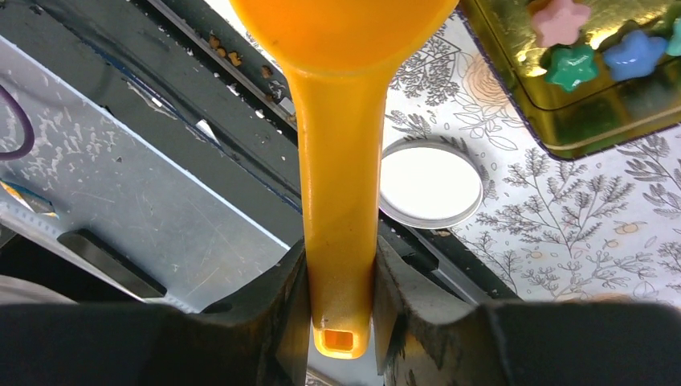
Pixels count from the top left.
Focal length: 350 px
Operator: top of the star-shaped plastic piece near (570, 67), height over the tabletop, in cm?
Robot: 2.2 centimeters
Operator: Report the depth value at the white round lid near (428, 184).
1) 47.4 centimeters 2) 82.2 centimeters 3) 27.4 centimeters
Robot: 3) 27.4 centimeters
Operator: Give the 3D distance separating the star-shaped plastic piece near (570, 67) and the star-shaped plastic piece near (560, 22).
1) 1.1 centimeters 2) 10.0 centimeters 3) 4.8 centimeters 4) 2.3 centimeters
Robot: 4) 2.3 centimeters
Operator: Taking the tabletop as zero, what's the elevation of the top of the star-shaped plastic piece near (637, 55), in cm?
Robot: 2.1 centimeters
